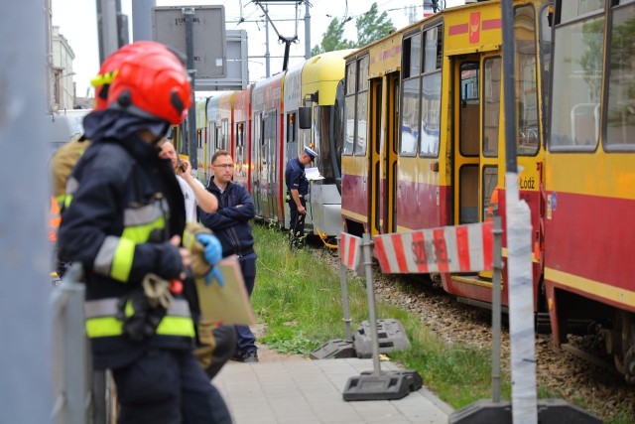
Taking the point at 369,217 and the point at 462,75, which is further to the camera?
the point at 369,217

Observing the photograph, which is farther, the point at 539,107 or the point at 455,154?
the point at 455,154

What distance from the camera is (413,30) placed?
2357 cm

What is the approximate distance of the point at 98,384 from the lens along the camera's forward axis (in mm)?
7897

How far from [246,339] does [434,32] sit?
266 inches

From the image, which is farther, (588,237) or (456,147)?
(456,147)

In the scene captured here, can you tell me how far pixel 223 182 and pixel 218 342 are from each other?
792cm

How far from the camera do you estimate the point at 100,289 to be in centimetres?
707

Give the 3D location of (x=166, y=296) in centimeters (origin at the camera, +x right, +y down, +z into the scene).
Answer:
(-51, 29, 706)

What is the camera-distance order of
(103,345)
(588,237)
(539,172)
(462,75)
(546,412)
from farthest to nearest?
1. (462,75)
2. (539,172)
3. (588,237)
4. (546,412)
5. (103,345)

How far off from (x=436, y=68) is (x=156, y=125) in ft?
47.9

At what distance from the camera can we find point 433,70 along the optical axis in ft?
71.6

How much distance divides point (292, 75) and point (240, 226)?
22624 millimetres

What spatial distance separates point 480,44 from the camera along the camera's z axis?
1971 centimetres

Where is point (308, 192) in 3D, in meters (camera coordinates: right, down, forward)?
(-0.16, -0.33, 34.82)

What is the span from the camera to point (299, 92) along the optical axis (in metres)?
37.0

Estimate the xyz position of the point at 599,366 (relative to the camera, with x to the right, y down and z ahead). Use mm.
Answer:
(2148, 1178, 15893)

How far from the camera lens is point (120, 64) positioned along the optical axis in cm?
727

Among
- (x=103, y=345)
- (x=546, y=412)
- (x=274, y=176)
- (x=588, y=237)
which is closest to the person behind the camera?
(x=103, y=345)

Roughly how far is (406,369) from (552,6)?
390 centimetres

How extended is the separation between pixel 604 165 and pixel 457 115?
8250 mm

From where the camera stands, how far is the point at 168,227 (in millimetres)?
7427

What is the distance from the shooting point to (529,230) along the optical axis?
1006 centimetres
